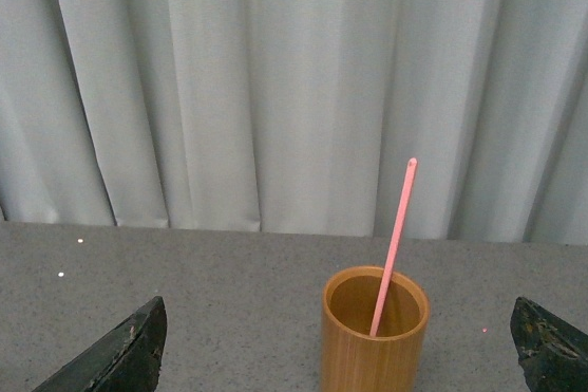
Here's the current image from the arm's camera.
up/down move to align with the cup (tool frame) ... 187 millimeters down.
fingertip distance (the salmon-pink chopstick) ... 259 millimeters.
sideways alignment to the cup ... 47 millimeters right.
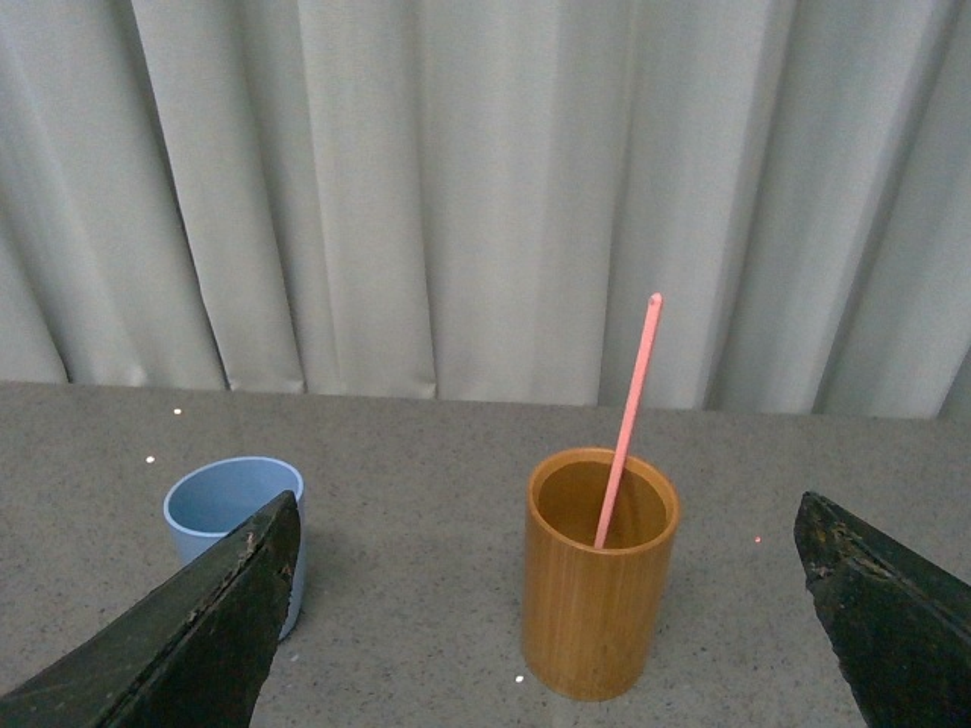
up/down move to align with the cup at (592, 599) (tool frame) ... 189 millimeters down.
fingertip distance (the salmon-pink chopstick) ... 261 millimeters.
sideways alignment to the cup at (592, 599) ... 47 millimeters right.
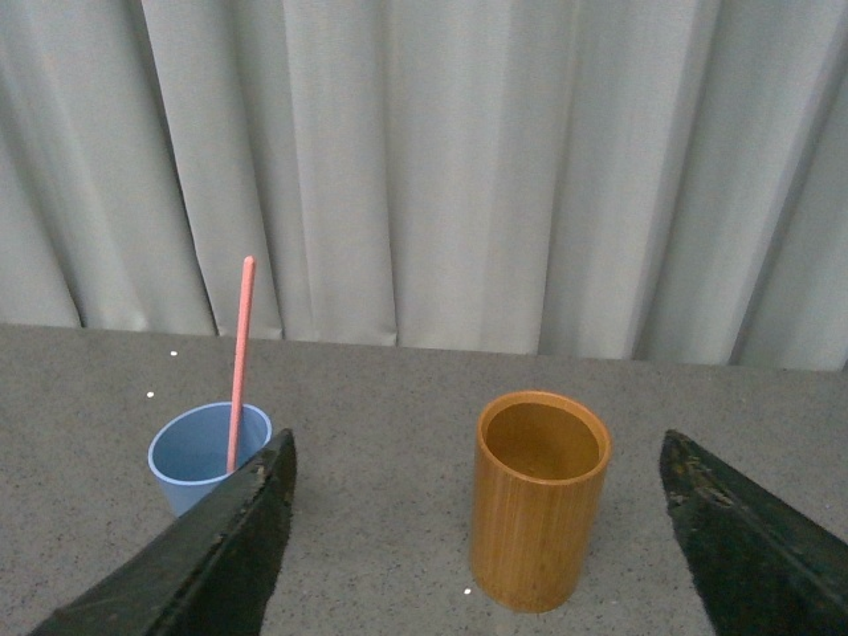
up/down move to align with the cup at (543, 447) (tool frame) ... 189 millimeters down.
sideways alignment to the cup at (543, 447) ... 75 millimeters right.
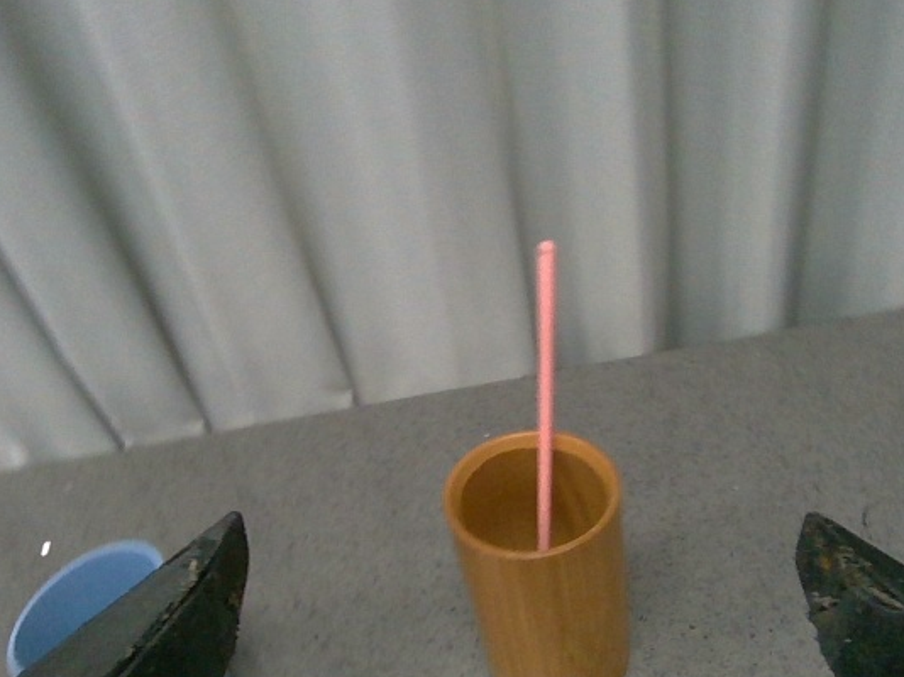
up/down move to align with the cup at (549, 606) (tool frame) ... 167 millimeters down.
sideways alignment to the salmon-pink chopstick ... 34 millimeters right.
